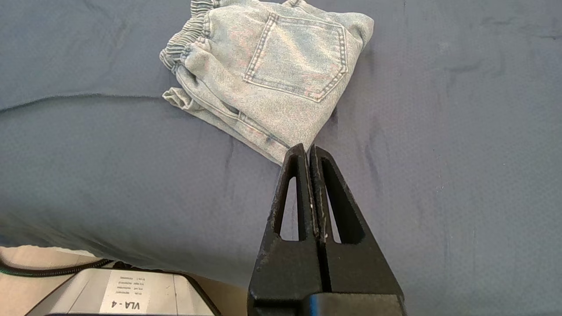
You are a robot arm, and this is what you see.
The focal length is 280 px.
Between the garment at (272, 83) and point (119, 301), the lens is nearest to the garment at (272, 83).
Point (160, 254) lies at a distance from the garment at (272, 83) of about 29.4 cm.
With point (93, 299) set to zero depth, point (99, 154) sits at -20.0 cm.
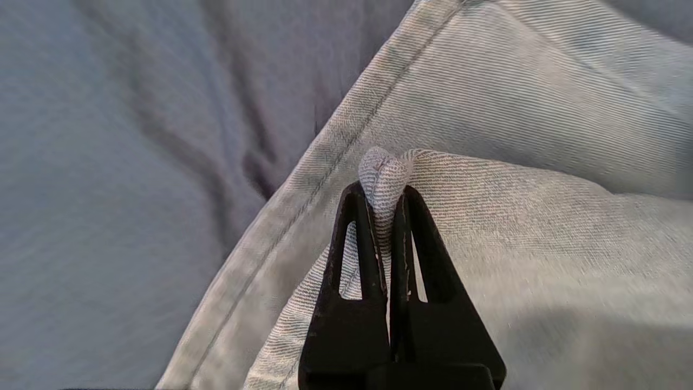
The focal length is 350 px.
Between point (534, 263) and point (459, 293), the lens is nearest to point (459, 293).
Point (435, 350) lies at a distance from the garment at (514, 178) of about 9.6 cm.
